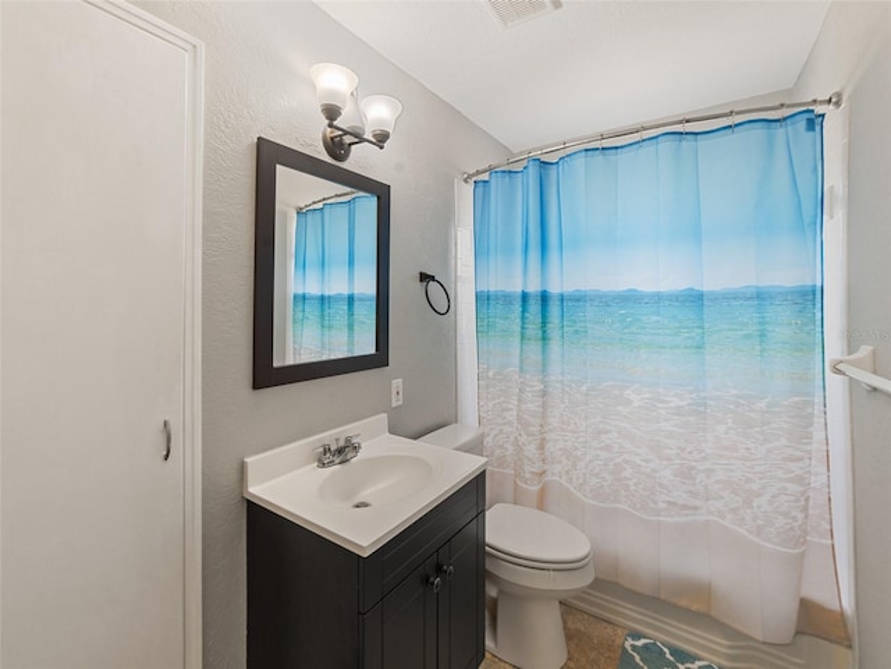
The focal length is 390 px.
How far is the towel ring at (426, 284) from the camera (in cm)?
181.0
